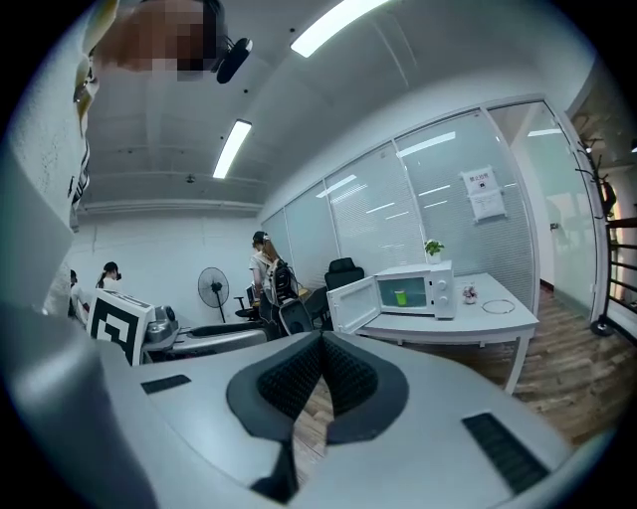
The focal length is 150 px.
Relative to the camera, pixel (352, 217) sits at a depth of 201 cm.
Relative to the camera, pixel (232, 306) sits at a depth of 313 cm.
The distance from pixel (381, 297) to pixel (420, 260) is 91 cm.
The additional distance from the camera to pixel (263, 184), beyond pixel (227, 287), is 71 cm.
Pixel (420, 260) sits 148 cm from the camera.
